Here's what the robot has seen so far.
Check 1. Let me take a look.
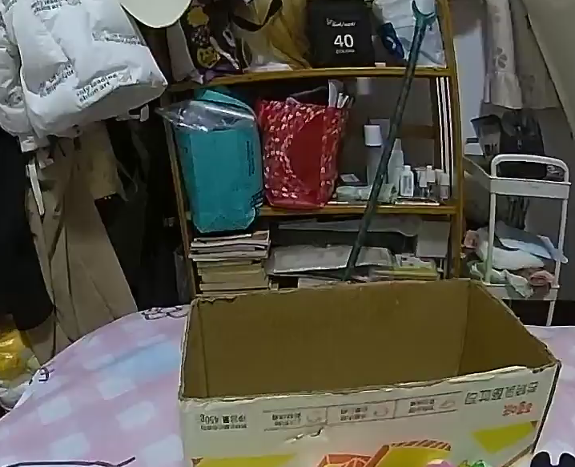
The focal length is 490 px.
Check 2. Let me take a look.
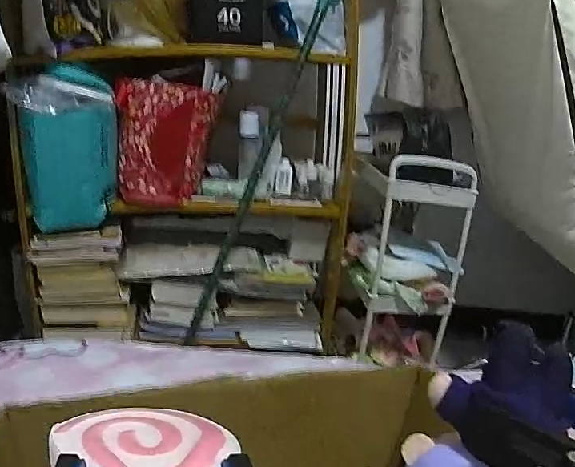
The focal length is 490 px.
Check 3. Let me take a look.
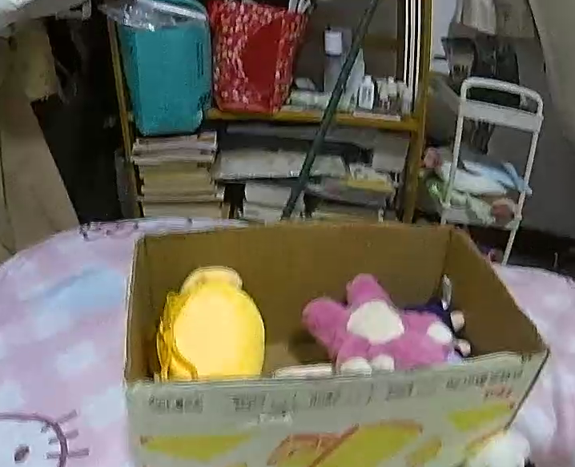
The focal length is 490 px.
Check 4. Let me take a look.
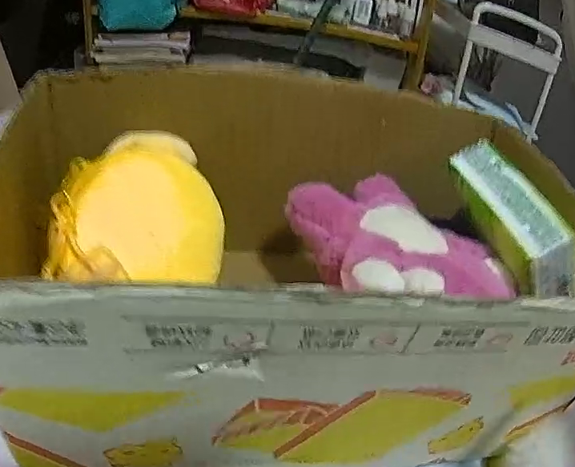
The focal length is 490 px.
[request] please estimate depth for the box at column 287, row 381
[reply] Roughly 13.4 cm
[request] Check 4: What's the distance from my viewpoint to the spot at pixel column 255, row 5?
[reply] Roughly 91.7 cm
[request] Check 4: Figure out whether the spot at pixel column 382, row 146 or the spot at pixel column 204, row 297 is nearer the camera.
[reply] The spot at pixel column 204, row 297
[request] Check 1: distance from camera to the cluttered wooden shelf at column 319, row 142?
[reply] Roughly 113.4 cm
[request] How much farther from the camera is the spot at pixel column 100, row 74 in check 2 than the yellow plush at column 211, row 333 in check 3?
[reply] 60.9 cm
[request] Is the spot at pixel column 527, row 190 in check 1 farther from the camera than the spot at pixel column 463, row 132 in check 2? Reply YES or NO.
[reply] NO
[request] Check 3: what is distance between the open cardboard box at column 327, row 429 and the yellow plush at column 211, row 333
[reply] Roughly 10.1 cm
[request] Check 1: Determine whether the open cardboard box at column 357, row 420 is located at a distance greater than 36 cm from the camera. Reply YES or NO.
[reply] NO
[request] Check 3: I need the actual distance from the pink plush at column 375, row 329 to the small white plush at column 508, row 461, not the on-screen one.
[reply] Roughly 12.7 cm
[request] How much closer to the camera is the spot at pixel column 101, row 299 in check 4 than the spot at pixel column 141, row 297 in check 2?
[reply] 97.5 cm
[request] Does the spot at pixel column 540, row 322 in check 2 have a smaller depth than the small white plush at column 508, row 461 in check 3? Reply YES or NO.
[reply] NO
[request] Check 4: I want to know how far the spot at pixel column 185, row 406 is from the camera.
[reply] Roughly 13.4 cm
